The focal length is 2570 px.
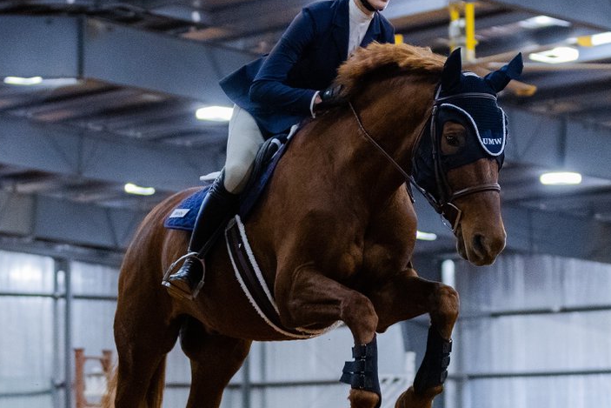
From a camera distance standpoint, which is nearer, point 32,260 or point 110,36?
point 110,36

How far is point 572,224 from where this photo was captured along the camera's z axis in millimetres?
43801

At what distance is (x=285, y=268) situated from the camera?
25.7 feet

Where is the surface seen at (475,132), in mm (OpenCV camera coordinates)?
(477, -200, 7187)

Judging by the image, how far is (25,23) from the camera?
2469 cm

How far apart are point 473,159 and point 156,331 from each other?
3.26 m

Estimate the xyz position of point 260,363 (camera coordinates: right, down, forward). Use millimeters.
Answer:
(-916, 3224, 52046)

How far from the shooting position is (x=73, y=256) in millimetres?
49187

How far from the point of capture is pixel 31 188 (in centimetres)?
4499

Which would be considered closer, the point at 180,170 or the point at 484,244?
the point at 484,244

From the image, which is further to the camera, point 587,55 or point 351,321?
point 587,55

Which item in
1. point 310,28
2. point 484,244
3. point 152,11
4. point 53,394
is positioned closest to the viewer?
point 484,244

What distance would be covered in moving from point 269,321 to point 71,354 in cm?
3922

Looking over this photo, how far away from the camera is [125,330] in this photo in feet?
33.8

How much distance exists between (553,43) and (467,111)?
19.2 meters

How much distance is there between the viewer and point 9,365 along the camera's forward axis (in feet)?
155

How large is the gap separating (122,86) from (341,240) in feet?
60.7

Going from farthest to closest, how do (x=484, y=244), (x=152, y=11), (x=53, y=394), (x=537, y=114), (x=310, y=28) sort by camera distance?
(x=53, y=394) → (x=537, y=114) → (x=152, y=11) → (x=310, y=28) → (x=484, y=244)

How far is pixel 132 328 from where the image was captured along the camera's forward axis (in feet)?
33.6

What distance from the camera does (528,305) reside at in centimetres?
4827

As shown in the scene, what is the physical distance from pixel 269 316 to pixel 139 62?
1784 cm

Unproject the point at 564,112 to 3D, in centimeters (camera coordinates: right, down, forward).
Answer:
(332, -117, 3287)

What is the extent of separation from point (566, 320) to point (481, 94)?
131 ft
